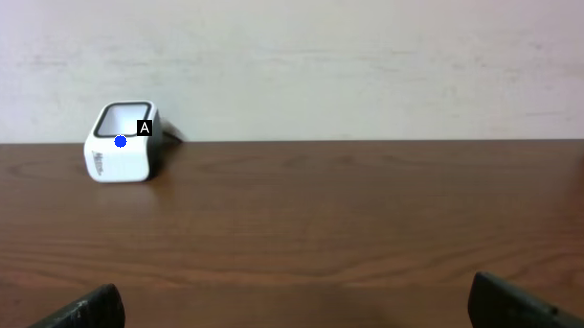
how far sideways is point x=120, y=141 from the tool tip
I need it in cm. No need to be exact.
left: 23 cm

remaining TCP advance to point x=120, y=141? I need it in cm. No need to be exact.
about 37 cm

